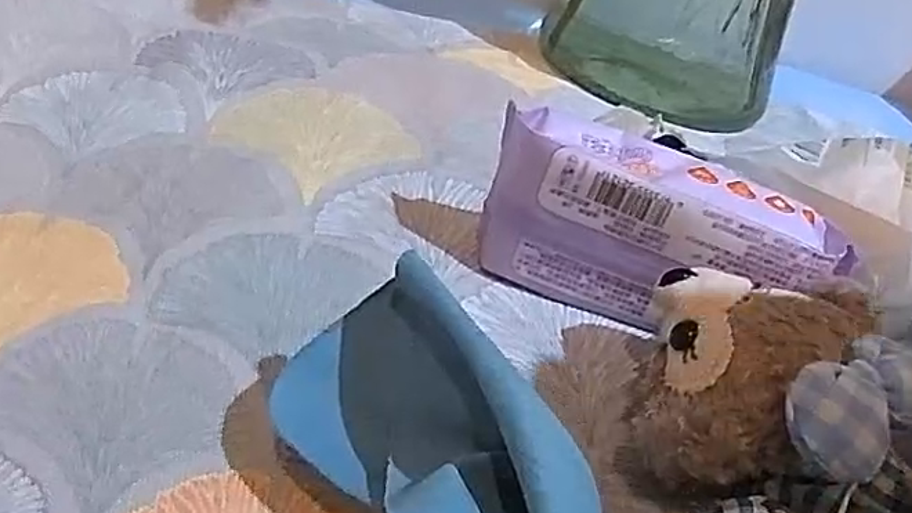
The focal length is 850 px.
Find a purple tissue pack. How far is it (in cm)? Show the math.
Position in the image: (589, 210)
Edge pixels: (641, 326), (695, 155)
Size in the image = sqrt((695 - 641)^2 + (326 - 155)^2) = 179 px
Actual size ≈ 4.2 cm
Depth = focal length * actual size / size in the image = 850 * 4.2 / 179 = 19.9 cm
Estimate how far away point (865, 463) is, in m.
0.141
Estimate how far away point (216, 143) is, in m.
0.206
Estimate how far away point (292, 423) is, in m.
0.144
